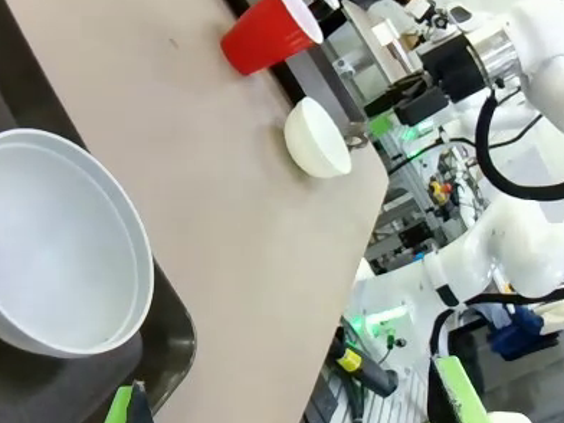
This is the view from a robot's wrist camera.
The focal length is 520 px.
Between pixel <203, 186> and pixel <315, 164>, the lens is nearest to pixel <203, 186>.
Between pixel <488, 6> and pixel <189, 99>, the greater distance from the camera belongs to pixel <488, 6>.
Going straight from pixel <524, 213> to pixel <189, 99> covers 646 millimeters.
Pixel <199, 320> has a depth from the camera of 364 millimeters.
